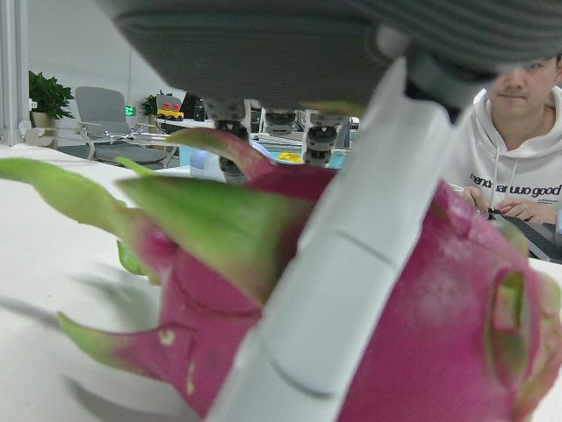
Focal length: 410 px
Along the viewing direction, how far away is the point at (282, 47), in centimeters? Estimated at 8.0 cm.
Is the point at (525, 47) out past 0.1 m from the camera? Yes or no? No
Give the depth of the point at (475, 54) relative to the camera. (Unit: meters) Its depth is about 0.061 m.
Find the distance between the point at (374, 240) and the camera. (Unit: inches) The camera is 2.5 in from the point at (374, 240).
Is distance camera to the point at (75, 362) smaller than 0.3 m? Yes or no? Yes
